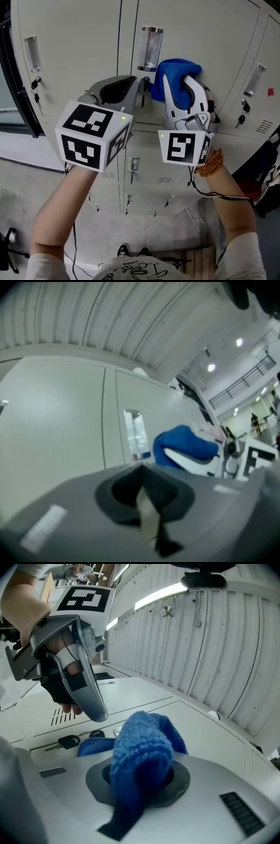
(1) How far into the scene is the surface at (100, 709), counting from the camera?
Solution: It's about 10.3 centimeters away.
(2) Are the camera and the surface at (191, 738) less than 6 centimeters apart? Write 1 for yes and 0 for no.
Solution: 0
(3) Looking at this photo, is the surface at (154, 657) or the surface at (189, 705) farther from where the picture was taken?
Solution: That's the surface at (154, 657).
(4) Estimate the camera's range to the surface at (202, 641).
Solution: Looks like 83.0 centimeters.
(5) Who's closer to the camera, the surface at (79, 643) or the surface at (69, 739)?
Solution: The nearer one is the surface at (79, 643).
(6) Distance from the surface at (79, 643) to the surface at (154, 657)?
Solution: I'd say 188.9 centimeters.
